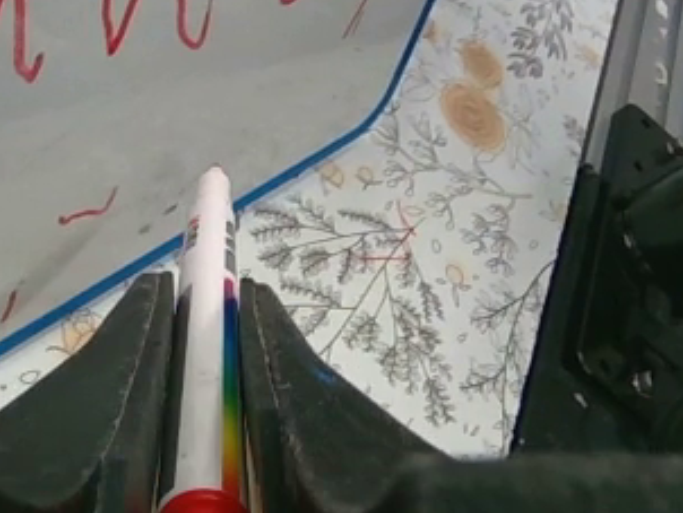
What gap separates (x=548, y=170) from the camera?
0.450 meters

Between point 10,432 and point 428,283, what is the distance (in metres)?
0.291

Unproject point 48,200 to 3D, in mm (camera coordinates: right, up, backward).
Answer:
(-69, 13, -203)

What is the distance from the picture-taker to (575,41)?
1.741 ft

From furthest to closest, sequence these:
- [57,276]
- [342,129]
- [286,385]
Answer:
1. [342,129]
2. [57,276]
3. [286,385]

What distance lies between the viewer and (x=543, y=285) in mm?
406

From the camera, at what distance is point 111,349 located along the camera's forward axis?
0.345 ft

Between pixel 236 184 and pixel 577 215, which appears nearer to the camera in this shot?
pixel 236 184

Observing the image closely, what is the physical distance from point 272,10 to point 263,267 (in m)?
0.108

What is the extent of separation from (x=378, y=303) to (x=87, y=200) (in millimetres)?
149

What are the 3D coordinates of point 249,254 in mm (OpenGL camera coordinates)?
(-33, 1, -314)

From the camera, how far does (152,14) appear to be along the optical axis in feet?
0.627

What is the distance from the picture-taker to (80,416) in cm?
8.4

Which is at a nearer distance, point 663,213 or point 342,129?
point 342,129

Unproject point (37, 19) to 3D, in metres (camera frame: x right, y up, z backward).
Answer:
(-0.058, 0.045, -0.161)

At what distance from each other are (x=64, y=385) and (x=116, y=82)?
0.388 ft

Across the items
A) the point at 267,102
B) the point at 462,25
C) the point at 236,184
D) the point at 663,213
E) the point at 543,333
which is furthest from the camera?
the point at 462,25

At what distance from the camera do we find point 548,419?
1.224ft

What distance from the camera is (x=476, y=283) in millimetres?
380

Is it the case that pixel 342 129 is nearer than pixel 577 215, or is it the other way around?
pixel 342 129

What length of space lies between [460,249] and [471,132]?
0.235ft

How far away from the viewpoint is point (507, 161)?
0.434 m

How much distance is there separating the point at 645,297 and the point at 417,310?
13.5 cm
